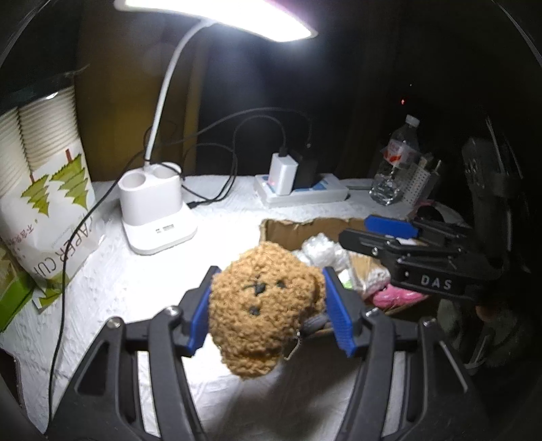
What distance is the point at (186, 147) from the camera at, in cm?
That's 44.8 cm.
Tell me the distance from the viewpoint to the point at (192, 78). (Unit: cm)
Somewhere near 32.9 cm.
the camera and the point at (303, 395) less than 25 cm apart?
yes
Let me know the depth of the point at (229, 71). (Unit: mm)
About 396 mm from the camera.
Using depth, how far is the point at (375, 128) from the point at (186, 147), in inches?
~36.4 in
